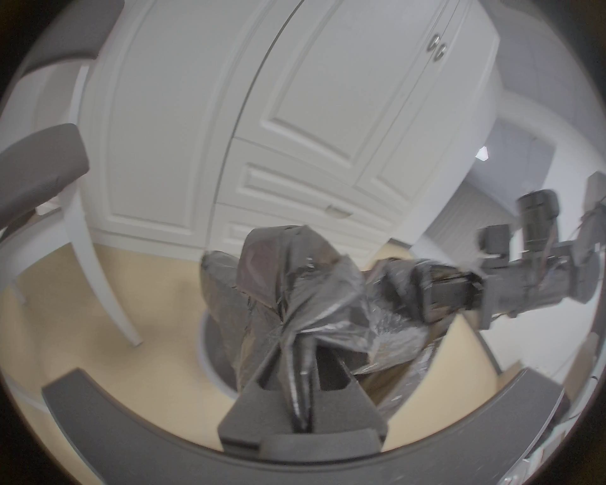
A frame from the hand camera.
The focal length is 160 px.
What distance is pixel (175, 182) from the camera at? ~14 inches
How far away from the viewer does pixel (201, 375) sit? ~12 inches
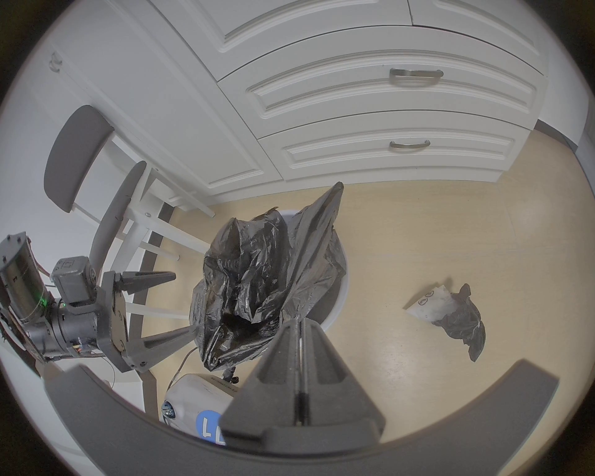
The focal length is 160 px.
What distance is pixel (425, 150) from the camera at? ~13 inches
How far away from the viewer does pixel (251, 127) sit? ~14 inches
